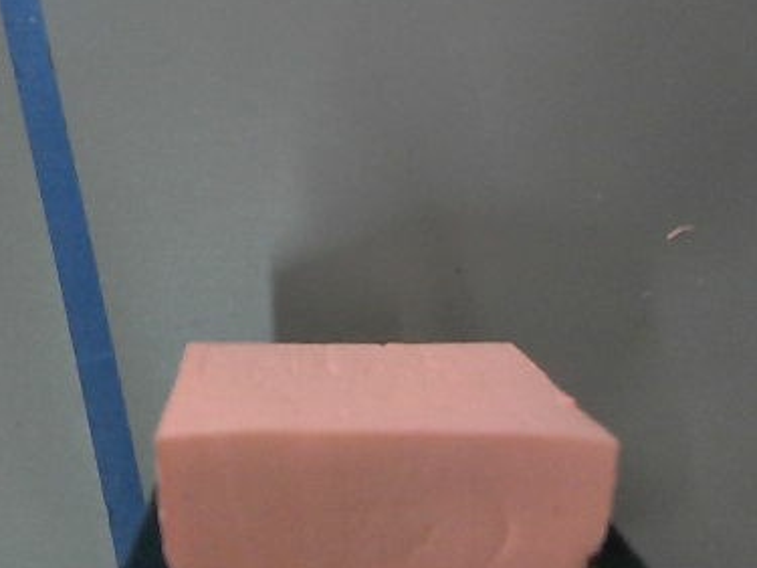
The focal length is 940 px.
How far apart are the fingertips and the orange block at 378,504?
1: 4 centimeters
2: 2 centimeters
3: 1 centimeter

1: 4 centimeters

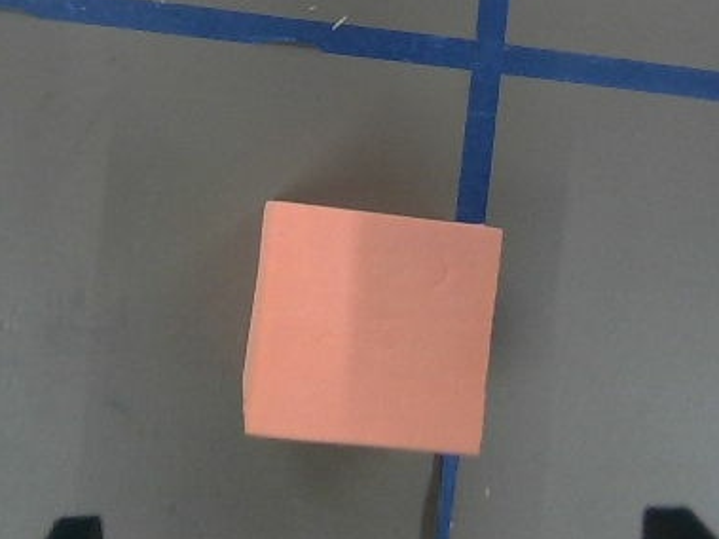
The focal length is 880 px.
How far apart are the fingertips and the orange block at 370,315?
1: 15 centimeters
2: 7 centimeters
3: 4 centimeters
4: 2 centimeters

2: 7 centimeters

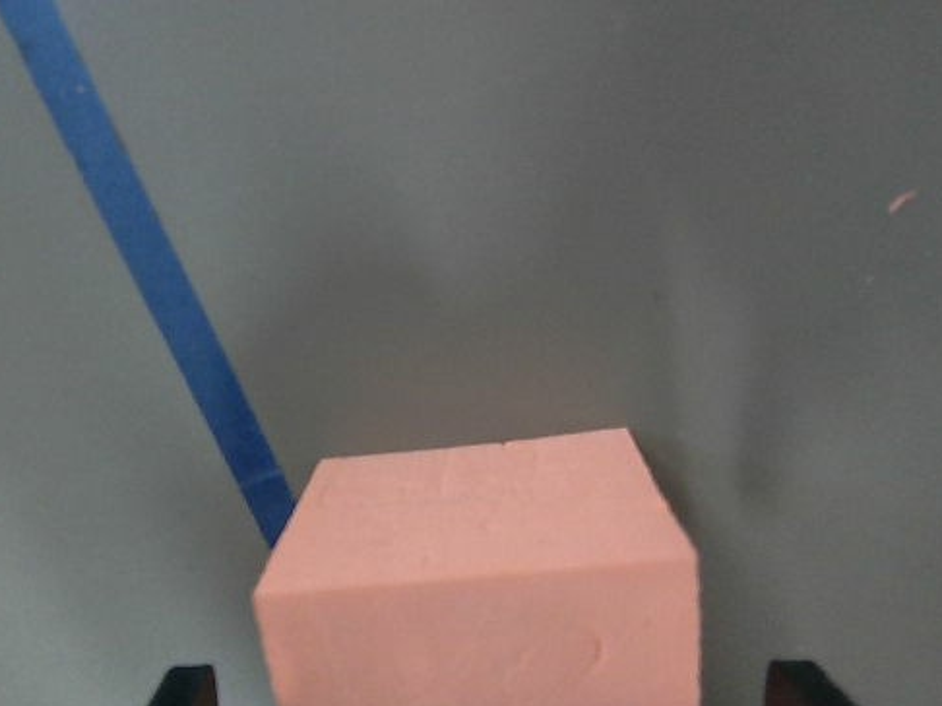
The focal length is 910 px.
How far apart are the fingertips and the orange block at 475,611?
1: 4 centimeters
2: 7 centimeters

1: 4 centimeters

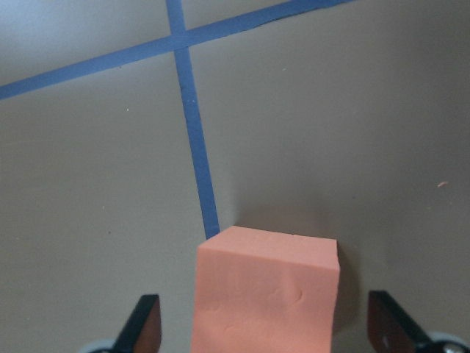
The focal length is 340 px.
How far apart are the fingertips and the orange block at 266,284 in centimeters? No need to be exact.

2 centimeters

